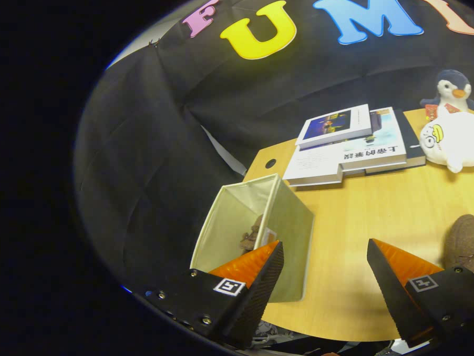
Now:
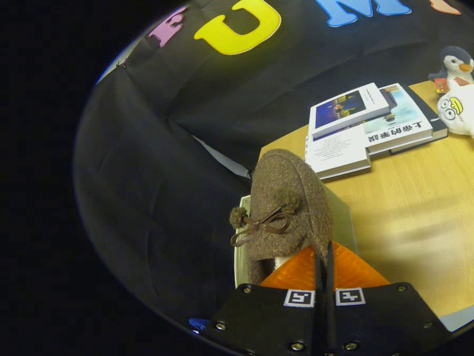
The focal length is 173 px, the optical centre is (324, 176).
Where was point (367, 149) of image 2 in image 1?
[341, 165]
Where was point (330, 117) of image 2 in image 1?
[318, 131]
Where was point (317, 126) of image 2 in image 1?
[304, 137]
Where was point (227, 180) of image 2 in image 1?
[222, 172]
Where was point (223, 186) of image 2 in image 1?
[216, 176]
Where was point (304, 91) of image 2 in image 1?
[306, 103]
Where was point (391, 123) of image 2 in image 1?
[369, 144]
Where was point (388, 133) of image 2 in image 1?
[363, 153]
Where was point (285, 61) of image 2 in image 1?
[294, 72]
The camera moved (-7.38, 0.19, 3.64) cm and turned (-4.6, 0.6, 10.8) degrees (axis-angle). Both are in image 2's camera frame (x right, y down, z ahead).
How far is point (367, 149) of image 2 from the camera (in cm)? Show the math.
Match in image 1: (341, 165)
Lens distortion: too large to triangulate
Depth ≈ 38.8 cm
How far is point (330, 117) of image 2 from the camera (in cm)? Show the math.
Match in image 1: (318, 131)
Lens distortion: too large to triangulate
Depth ≈ 46.6 cm
